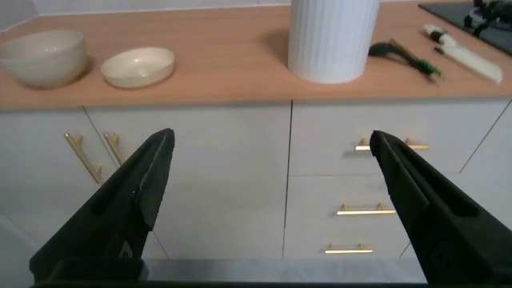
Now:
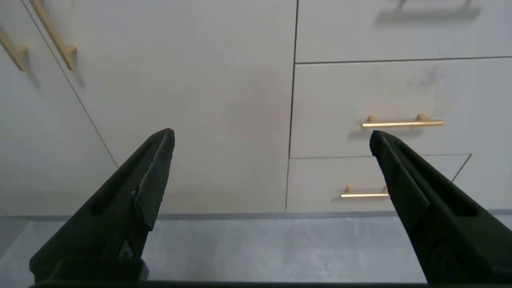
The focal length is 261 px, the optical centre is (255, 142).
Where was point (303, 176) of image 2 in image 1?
[296, 236]
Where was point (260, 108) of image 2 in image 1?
[263, 199]
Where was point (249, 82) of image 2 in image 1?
[256, 186]
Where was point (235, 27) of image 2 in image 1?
[247, 160]
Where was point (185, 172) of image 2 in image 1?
[205, 232]
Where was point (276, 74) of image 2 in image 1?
[275, 182]
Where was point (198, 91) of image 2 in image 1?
[219, 190]
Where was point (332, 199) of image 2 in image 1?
[319, 250]
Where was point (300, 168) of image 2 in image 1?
[294, 232]
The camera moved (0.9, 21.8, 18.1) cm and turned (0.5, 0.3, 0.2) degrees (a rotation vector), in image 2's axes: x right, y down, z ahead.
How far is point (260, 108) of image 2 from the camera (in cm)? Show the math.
In image 1: (263, 199)
Lens distortion: small
With the camera's turn undone = (263, 199) rotated by (-0.5, -0.3, -0.2) degrees = (262, 201)
Parallax in y = 201 − 108 = 93 px
Pixels from centre = 201 − 142 = 59 px
Depth = (focal length × move down − pixels from centre × move ahead) / parallax = (261 × 21.8 − 59 × 18.1) / 93 = (5689.8 − 1067.9) / 93 = 4621.9 / 93 = 49.7 cm
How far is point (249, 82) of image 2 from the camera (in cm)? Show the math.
In image 1: (256, 186)
Lens distortion: small
With the camera's turn undone = (256, 186) rotated by (-0.5, -0.3, -0.2) degrees = (255, 188)
Parallax in y = 188 − 82 = 106 px
Pixels from centre = 188 − 142 = 46 px
Depth = (focal length × move down − pixels from centre × move ahead) / parallax = (261 × 21.8 − 46 × 18.1) / 106 = (5689.8 − 832.6) / 106 = 4857.2 / 106 = 45.8 cm
